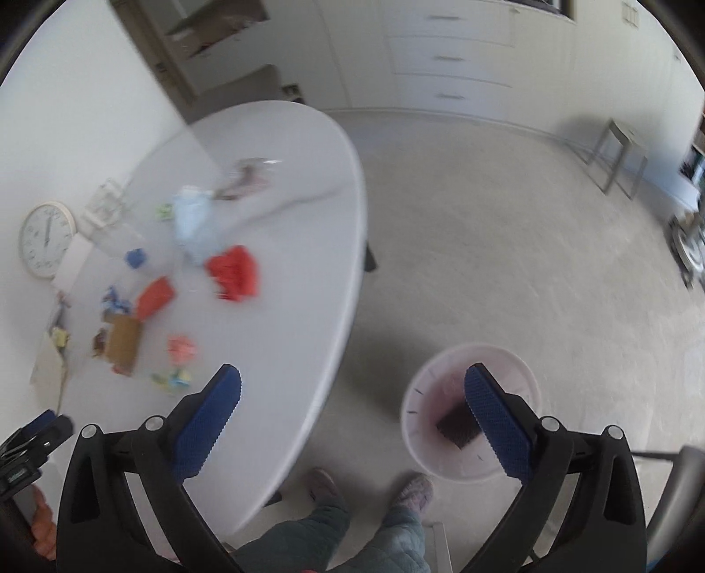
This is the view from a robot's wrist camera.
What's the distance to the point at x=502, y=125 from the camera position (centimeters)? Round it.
Roughly 139 centimeters.
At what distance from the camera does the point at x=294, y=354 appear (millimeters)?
The depth is 268 millimeters.
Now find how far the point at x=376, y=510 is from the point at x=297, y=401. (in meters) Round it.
About 0.83 meters.
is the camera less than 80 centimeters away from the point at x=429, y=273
nope
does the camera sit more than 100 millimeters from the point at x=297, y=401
yep
